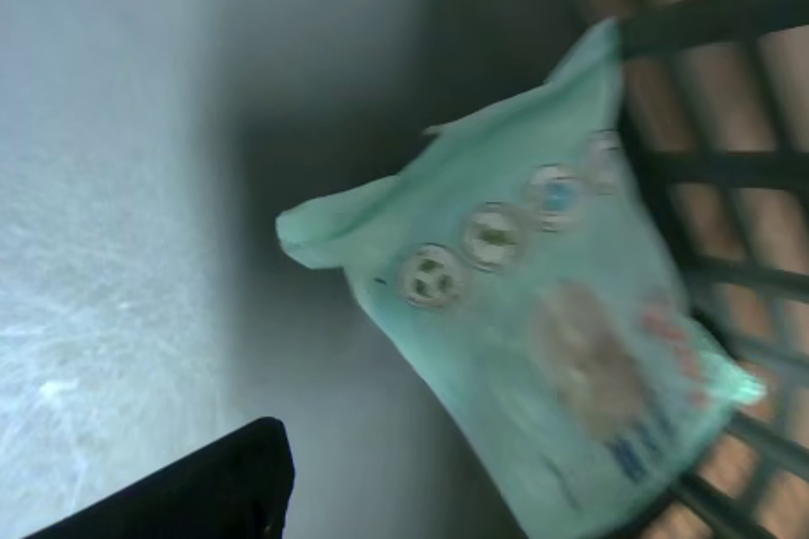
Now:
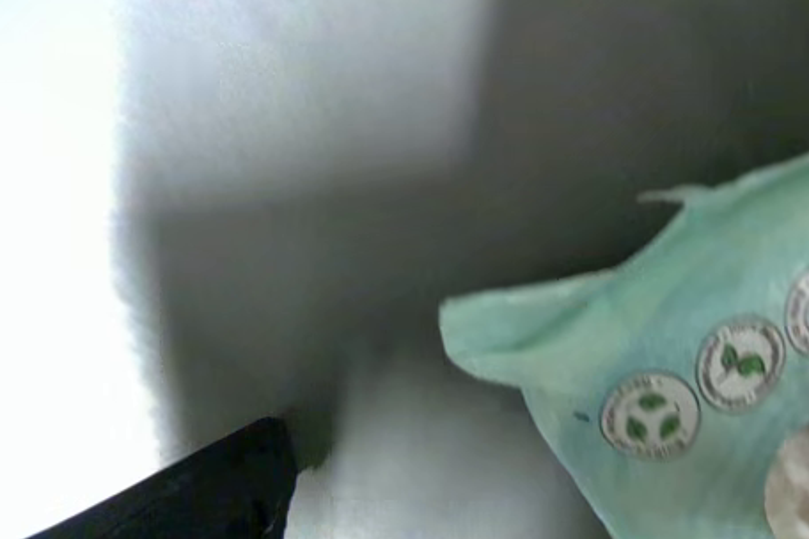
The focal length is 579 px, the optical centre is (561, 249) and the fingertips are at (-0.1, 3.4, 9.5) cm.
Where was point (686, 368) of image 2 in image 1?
[451, 241]
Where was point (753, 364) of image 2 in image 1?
[502, 237]
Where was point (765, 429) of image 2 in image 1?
[520, 284]
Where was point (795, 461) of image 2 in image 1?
[551, 310]
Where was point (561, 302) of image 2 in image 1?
[363, 201]
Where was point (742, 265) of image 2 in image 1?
[488, 169]
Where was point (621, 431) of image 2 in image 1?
[410, 289]
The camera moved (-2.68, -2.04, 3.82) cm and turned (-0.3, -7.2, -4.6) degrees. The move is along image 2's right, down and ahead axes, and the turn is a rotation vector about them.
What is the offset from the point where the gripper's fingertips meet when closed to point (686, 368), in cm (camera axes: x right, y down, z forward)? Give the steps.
Match in image 1: (451, 241)
Lens distortion: small
Corrected for the turn = (451, 241) rotated by (0.3, 7.2, 4.6) degrees = (526, 232)
Parallax in x = 526 - 686 = -160 px
Pixels from centre = 526 - 561 = -35 px
Depth = (focal length * move right - pixels from centre * move ahead) / parallax = (579 * (-2.68) - (-35) * 3.82) / (-160) = (-1551.72 - (-133.7)) / (-160) = -1418.02 / (-160) = 8.9 cm
Right of the camera = (x - centre x) * depth / focal length = (686 - 561) * 8.9 / 579 = 1.9 cm
Down from the camera = (y - centre y) * depth / focal length = (368 - 249) * 8.9 / 579 = 1.8 cm
From the fingertips = (right, down, depth) - fingertips = (1.9, 1.8, 8.9) - (-0.1, 3.4, 9.5) = (2.0, -1.6, -0.6) cm
Would closing now pinch that exact spot? maybe
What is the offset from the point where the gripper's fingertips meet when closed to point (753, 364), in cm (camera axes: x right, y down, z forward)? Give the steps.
Match in image 1: (502, 237)
Lens distortion: small
Corrected for the turn = (502, 237) rotated by (0.3, 7.2, 4.6) degrees = (576, 232)
Parallax in x = 576 - 753 = -177 px
Pixels from centre = 576 - 561 = 15 px
Depth = (focal length * move right - pixels from centre * move ahead) / parallax = (579 * (-2.68) - 15 * 3.82) / (-177) = (-1551.72 - 57.3) / (-177) = -1609.02 / (-177) = 9.1 cm
Right of the camera = (x - centre x) * depth / focal length = (753 - 561) * 9.1 / 579 = 3.0 cm
Down from the camera = (y - centre y) * depth / focal length = (364 - 249) * 9.1 / 579 = 1.8 cm
From the fingertips = (right, down, depth) - fingertips = (3.0, 1.8, 9.1) - (-0.1, 3.4, 9.5) = (3.1, -1.6, -0.4) cm
Would closing now pinch that exact spot? maybe
